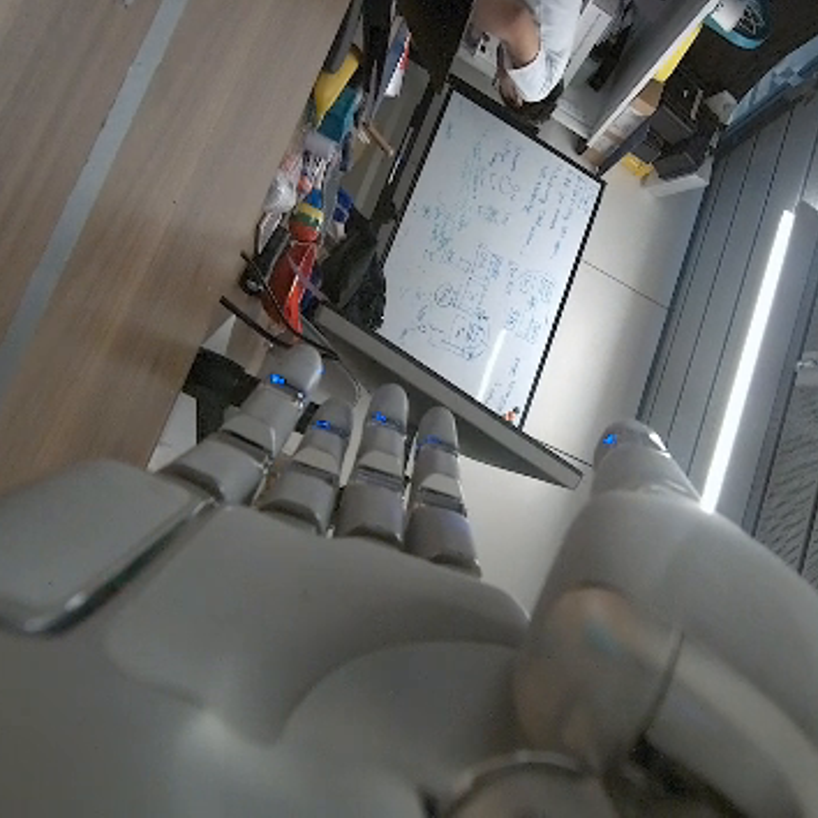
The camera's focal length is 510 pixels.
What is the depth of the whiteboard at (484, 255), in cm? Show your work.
Actual size ≈ 72.6 cm
Endpoints: (399, 224), (566, 285)
Apparent size = sqrt((566 - 399)^2 + (285 - 224)^2) = 178 px
Distance = focal length * actual size / apparent size = 510 * 72.6 / 178 = 208.0 cm
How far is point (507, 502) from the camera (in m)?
2.51
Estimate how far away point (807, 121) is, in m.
2.12
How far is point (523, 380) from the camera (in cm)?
215.9
